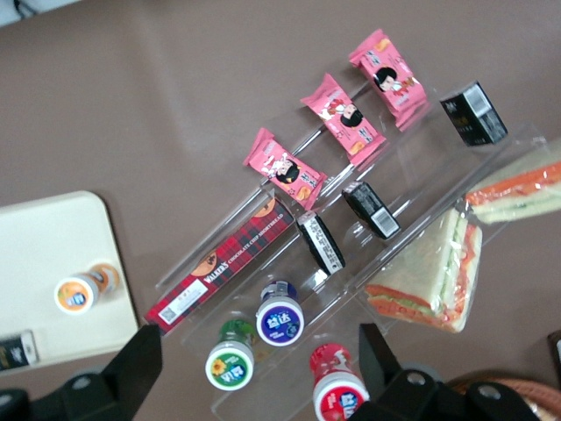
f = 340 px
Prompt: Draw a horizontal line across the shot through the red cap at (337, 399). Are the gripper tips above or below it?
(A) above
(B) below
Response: A

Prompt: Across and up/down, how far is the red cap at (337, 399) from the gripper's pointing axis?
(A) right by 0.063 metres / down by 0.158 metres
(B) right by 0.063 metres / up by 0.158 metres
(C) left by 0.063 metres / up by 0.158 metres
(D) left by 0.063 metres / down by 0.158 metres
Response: A

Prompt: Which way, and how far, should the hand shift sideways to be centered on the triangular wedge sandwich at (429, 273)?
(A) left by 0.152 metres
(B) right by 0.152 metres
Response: B

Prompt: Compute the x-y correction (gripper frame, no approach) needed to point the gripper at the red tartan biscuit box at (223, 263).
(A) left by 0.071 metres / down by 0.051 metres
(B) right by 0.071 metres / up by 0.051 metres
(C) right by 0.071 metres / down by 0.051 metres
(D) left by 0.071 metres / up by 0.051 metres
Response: A

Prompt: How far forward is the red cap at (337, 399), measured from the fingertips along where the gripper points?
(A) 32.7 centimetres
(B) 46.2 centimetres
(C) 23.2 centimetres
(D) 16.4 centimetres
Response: D

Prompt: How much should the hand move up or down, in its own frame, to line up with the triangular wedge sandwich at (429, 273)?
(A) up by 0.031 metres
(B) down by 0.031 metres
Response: B

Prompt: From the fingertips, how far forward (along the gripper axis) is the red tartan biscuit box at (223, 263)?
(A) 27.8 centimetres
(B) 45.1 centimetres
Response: A

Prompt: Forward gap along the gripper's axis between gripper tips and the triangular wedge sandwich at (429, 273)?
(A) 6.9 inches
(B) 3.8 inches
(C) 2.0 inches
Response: A

